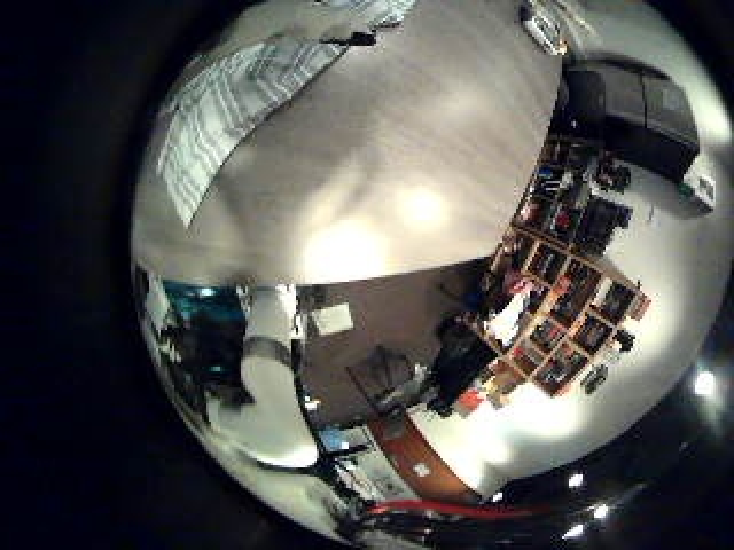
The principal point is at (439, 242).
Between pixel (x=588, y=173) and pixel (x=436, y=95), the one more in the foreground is pixel (x=436, y=95).
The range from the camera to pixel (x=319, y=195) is 20cm.
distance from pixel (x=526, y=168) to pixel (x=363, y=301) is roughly 135cm
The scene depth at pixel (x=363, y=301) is 124cm.
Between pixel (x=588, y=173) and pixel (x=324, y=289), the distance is 273cm.
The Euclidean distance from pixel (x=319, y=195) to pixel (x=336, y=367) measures 198cm.
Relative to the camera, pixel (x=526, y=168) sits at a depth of 44cm.
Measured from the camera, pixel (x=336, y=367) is 133cm away.
